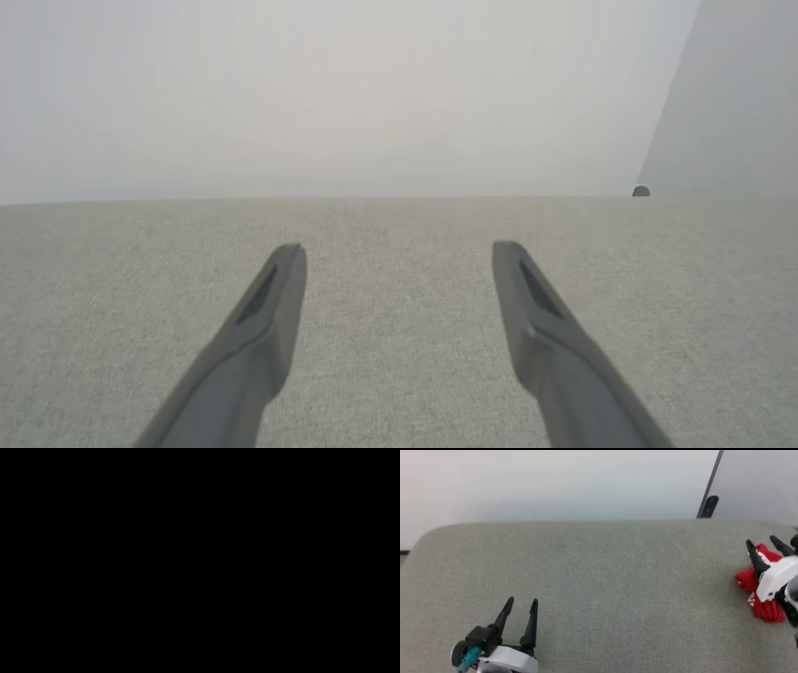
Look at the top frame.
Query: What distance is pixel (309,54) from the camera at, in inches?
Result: 23 in.
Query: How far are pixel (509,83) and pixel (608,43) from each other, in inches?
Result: 6 in.
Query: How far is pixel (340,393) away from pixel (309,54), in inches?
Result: 18 in.
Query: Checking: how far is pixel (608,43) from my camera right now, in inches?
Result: 25 in.
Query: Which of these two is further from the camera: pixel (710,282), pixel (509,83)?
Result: Pixel (509,83).
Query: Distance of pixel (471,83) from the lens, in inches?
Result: 25 in.
